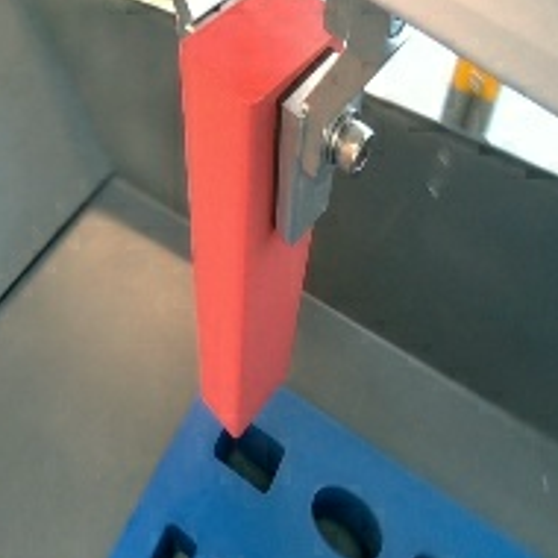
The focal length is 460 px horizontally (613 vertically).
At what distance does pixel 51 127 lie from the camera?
451 millimetres

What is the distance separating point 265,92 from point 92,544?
1.000ft

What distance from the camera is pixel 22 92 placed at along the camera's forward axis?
16.93 inches

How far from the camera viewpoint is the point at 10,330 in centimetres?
39.6

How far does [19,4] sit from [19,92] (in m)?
0.068

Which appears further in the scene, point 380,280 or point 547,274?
point 380,280

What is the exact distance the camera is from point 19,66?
0.429 meters

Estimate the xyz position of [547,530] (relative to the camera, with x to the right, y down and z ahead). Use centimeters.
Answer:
(19.4, 13.7, 35.1)

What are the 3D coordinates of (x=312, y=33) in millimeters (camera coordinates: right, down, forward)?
(8, -47, 117)

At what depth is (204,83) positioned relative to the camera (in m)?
0.111

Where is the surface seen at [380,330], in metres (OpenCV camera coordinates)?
(0.090, 0.034, 0.420)

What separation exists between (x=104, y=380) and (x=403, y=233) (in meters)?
0.265

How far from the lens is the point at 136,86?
17.14 inches

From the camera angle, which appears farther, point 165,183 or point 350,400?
point 165,183

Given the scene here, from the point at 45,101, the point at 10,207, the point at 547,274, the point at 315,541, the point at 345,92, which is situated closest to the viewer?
the point at 345,92

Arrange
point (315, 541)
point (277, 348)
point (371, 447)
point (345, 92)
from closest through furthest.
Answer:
1. point (345, 92)
2. point (277, 348)
3. point (315, 541)
4. point (371, 447)

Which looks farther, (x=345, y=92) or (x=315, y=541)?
(x=315, y=541)

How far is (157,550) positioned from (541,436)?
306mm

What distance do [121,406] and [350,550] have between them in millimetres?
196

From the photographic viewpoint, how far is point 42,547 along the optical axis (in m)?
0.314

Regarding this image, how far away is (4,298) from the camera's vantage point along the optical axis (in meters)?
0.414

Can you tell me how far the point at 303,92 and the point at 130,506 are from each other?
29.8cm

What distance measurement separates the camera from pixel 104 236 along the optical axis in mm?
457
